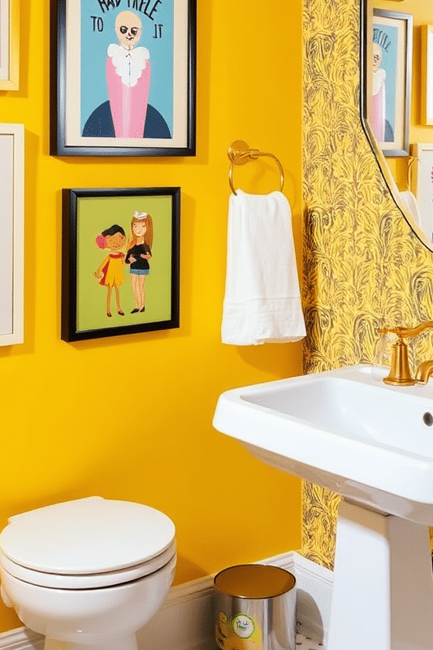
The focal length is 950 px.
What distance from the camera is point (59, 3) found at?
219 cm

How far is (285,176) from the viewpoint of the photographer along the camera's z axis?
2695 millimetres

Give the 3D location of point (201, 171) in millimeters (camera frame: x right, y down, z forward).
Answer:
(-41, -408, 2520)

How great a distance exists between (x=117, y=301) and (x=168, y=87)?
0.56 m

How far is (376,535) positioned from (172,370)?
788 mm

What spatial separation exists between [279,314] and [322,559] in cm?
75

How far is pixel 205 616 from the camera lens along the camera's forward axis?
2.65m

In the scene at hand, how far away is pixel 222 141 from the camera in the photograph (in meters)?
2.55

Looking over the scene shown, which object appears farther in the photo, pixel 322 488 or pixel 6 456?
pixel 322 488

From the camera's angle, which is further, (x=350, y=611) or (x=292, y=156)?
(x=292, y=156)

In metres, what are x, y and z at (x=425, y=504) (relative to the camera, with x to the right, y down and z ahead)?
(0.36, 0.30, 1.65)

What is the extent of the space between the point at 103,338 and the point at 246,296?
15.1 inches

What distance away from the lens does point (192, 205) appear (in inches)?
99.2

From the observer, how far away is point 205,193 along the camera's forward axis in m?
2.54

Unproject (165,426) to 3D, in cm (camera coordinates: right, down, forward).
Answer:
(-13, 26, 254)

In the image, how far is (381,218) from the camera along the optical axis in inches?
96.9

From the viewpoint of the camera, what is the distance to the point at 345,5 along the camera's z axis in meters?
2.49

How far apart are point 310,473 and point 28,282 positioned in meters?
0.82

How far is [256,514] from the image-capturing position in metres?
2.76

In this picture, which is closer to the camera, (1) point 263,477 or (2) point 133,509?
(2) point 133,509

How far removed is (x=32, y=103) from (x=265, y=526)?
4.44ft
